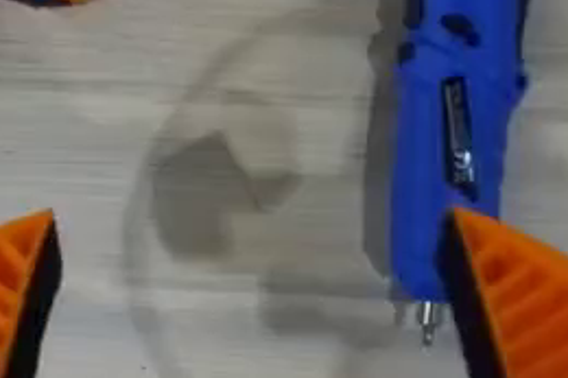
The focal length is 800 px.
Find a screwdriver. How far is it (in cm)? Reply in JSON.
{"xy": [459, 44], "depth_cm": 32.0}
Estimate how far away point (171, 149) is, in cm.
37.1
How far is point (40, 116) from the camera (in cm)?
37.2
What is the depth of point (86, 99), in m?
0.369
